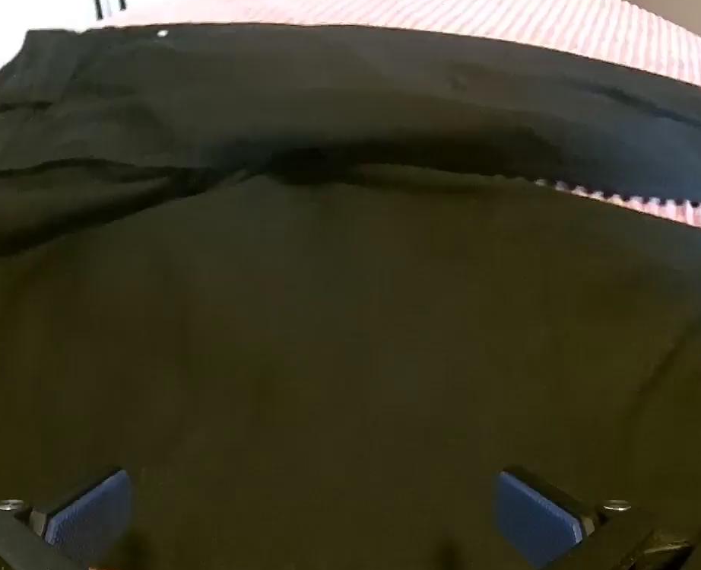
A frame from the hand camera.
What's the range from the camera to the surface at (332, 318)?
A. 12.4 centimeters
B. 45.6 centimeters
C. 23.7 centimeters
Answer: C.
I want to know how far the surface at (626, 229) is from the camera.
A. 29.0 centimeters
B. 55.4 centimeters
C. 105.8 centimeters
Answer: A.
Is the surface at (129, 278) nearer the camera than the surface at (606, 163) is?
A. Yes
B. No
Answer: A.
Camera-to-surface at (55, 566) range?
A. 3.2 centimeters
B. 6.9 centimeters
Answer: B.
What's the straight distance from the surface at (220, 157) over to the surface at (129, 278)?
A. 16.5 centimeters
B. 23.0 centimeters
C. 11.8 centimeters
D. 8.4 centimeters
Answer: D.
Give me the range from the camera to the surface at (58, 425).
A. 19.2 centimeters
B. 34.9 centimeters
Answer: A.
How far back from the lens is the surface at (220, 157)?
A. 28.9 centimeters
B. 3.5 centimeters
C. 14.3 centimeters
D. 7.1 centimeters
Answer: A.
